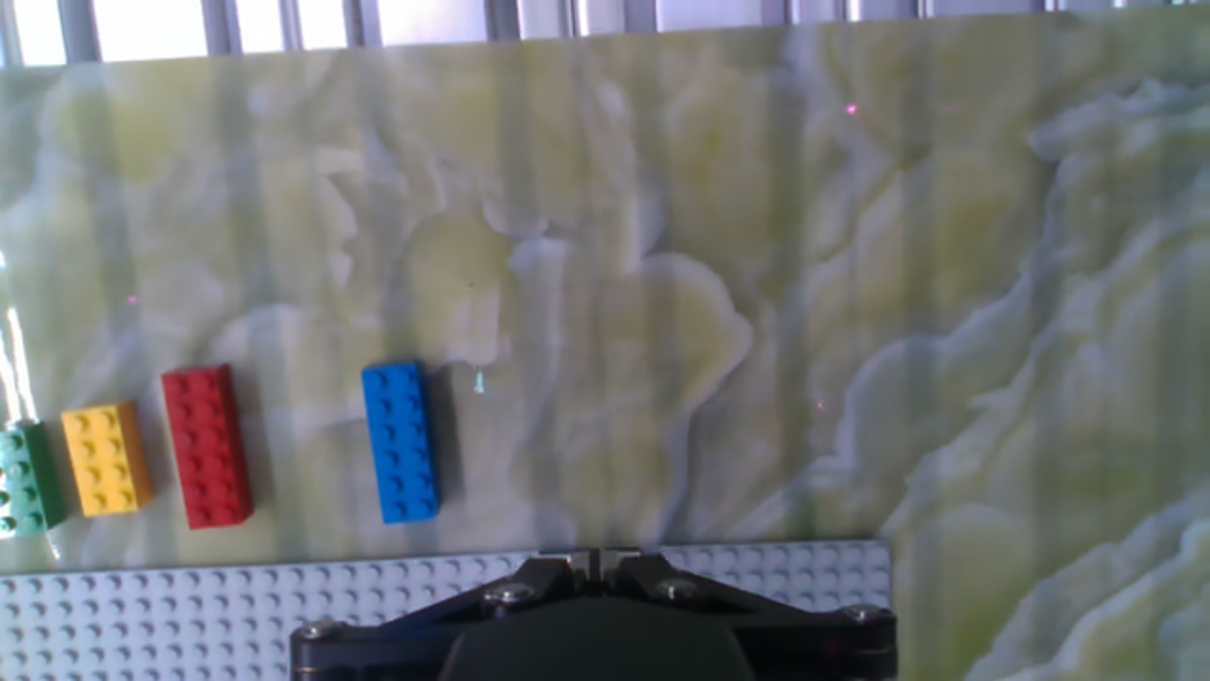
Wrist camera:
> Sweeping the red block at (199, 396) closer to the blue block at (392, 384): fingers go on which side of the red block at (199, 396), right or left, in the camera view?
left
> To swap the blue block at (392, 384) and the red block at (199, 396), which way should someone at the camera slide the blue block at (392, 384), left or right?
left
